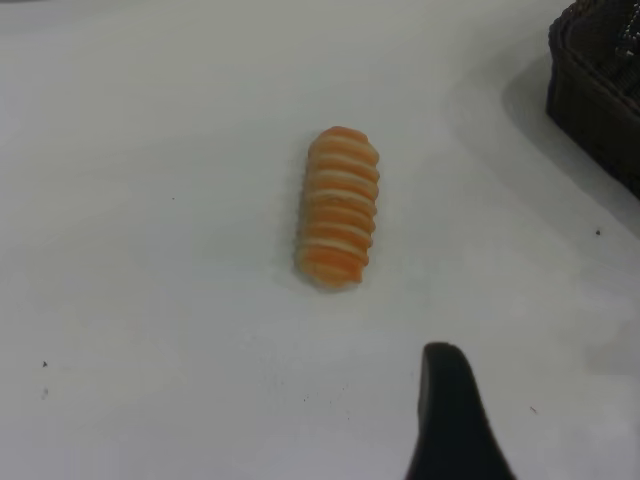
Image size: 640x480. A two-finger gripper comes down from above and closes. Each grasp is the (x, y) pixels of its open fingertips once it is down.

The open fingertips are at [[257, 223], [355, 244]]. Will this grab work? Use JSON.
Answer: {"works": false, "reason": "finger_hits_object"}

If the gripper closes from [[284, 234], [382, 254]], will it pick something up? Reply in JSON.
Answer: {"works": true}

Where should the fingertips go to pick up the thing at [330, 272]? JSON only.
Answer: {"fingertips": [[289, 203], [386, 217]]}

